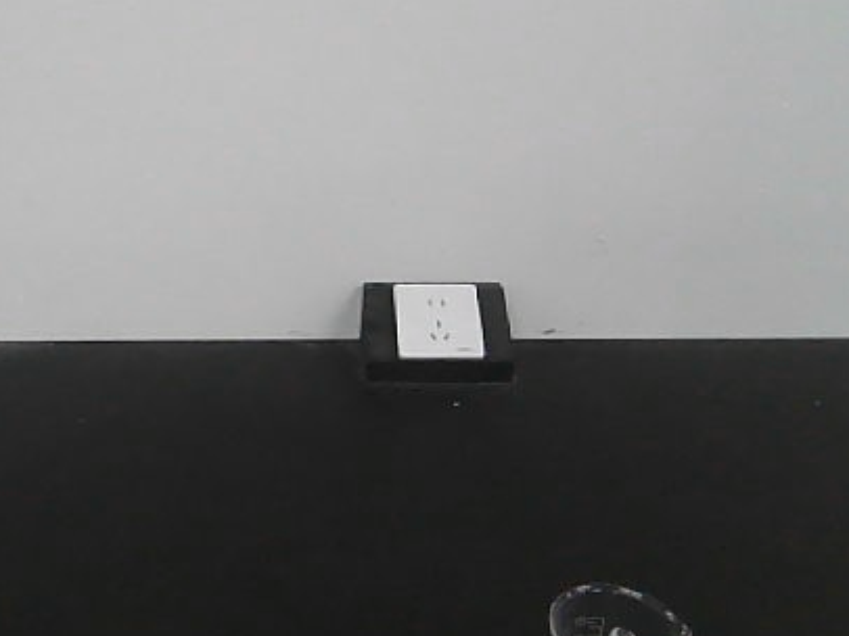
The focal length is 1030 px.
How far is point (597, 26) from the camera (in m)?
0.975
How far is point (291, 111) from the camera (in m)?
1.004
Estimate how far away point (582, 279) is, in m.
1.075
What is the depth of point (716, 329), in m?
1.117
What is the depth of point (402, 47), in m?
0.975
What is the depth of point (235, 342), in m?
1.104
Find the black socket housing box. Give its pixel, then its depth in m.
(410, 331), 1.028 m
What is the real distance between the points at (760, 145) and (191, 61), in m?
0.572
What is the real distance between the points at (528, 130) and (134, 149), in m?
0.387
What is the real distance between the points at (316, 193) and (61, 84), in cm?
27.0
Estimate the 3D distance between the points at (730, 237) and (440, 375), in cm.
34.6
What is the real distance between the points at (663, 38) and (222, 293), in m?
0.504
